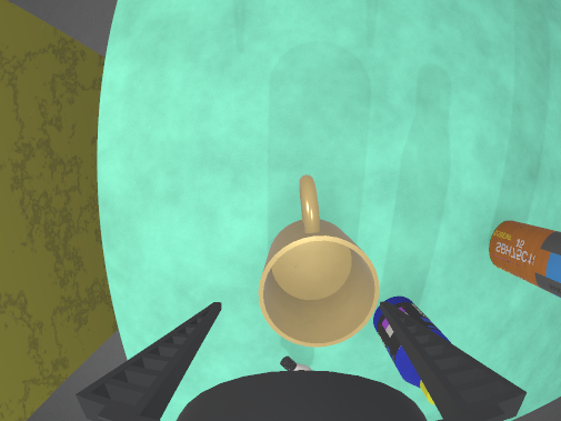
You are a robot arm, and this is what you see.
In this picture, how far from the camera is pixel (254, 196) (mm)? 242
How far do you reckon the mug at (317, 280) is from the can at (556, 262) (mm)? 206
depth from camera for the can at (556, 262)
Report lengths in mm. 142
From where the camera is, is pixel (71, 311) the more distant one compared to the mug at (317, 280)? yes
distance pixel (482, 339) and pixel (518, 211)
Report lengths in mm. 154
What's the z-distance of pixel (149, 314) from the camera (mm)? 259
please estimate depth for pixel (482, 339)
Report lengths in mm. 250
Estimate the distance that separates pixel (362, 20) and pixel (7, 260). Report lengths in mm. 622
